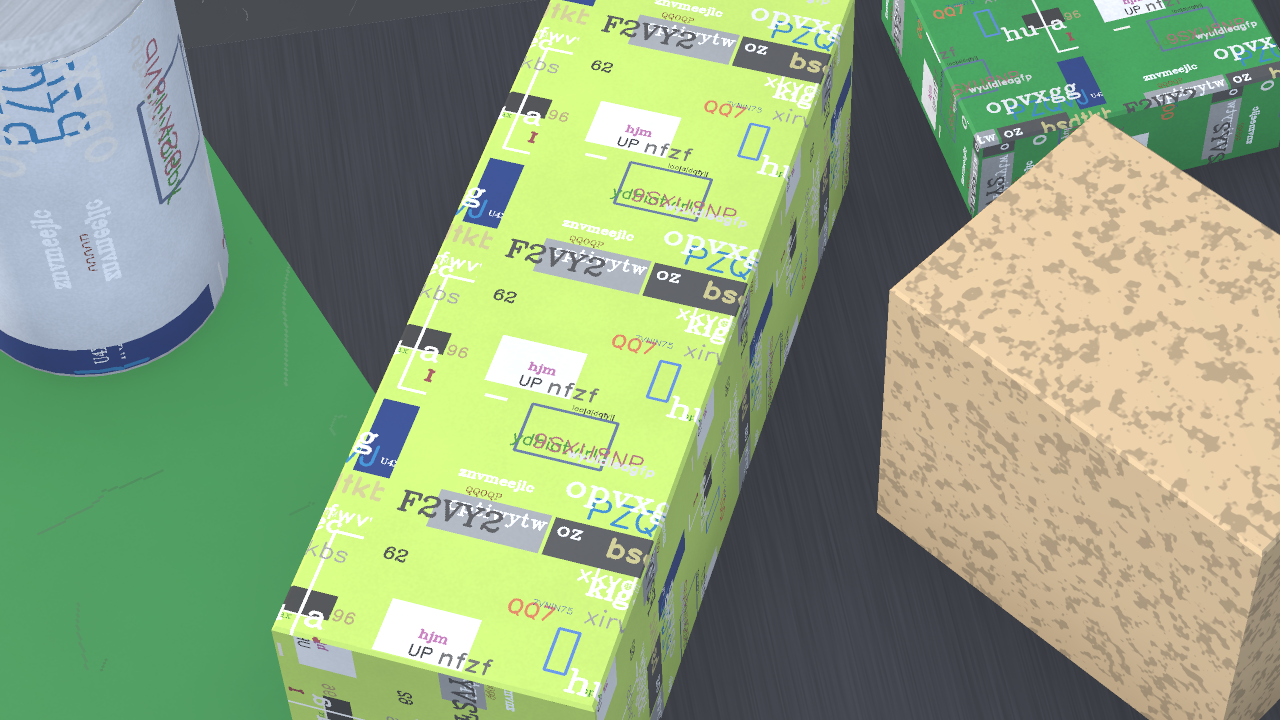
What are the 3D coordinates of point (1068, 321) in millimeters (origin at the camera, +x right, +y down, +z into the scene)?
(92, -8, 666)

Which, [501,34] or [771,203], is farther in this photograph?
[501,34]

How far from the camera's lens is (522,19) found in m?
0.844

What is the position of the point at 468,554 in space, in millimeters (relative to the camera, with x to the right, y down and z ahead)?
(-36, 41, 654)

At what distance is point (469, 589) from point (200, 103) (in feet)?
0.754

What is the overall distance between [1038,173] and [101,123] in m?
0.212

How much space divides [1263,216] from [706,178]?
0.166m

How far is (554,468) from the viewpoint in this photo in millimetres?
667

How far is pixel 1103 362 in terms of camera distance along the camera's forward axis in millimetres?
659

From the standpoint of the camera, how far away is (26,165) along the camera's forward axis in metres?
0.705

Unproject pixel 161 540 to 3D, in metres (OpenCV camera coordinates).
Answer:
(-0.115, 0.043, 0.744)

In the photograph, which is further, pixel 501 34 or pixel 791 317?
pixel 501 34

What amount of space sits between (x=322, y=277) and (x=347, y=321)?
0.053 ft

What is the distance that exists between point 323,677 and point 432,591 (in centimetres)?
3.1

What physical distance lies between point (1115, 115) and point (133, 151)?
0.245 metres

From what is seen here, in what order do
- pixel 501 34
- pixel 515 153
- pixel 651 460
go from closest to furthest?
1. pixel 651 460
2. pixel 515 153
3. pixel 501 34

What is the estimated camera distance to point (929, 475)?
71.2 centimetres

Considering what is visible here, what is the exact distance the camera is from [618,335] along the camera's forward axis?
2.258ft

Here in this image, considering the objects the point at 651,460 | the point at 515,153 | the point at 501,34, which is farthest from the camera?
the point at 501,34

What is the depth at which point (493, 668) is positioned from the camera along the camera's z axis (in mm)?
637

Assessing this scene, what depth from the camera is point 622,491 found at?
663 mm

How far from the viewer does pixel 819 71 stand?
2.408ft
